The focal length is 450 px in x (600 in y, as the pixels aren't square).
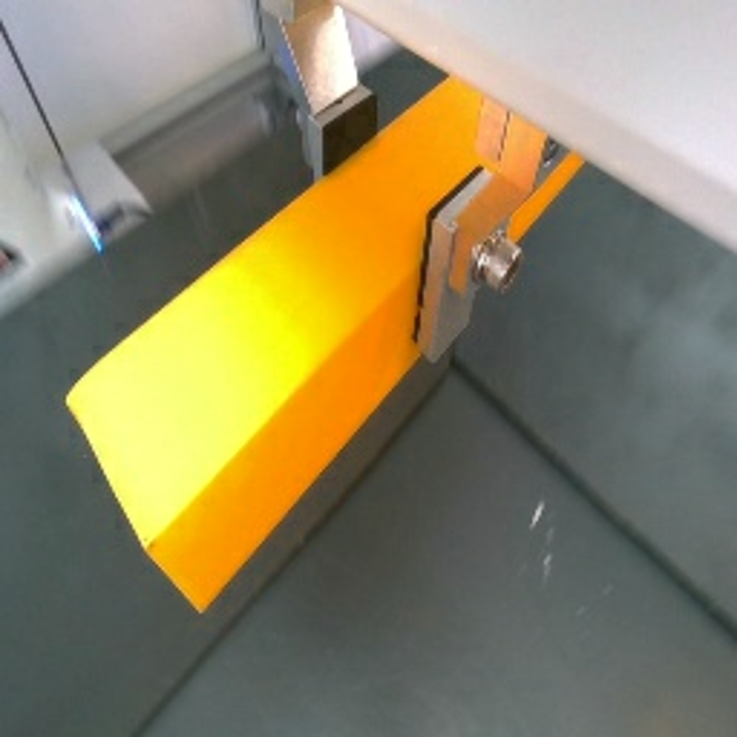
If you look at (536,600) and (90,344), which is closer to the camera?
(90,344)

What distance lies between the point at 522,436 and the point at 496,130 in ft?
1.014

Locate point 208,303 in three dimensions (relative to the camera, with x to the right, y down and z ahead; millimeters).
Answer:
(-41, -14, 122)

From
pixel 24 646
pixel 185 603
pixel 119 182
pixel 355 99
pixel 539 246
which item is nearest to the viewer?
pixel 355 99

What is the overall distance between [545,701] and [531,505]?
106 millimetres

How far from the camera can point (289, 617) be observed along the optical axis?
32.4 cm

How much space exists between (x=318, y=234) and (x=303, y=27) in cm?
4.6

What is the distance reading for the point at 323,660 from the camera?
0.311m

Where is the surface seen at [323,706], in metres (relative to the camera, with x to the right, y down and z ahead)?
(-0.024, 0.167, 0.298)

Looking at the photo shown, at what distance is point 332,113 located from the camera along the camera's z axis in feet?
0.459

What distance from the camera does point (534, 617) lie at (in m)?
0.319

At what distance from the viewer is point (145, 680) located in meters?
0.289

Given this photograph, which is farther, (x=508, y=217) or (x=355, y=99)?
(x=355, y=99)

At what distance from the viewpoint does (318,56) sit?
13.7 cm

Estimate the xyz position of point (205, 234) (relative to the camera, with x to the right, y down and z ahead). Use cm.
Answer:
(-10.3, -6.9, 30.0)

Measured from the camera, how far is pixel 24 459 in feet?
0.829

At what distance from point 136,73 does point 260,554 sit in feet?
1.927

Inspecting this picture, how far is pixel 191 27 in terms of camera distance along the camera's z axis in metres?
0.668

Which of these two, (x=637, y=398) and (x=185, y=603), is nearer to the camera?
(x=185, y=603)

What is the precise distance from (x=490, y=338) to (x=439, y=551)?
0.149 meters

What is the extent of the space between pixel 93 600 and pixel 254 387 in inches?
9.23

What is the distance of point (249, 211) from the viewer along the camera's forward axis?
12.35 inches

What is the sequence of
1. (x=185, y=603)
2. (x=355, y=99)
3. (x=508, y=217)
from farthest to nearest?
1. (x=185, y=603)
2. (x=355, y=99)
3. (x=508, y=217)
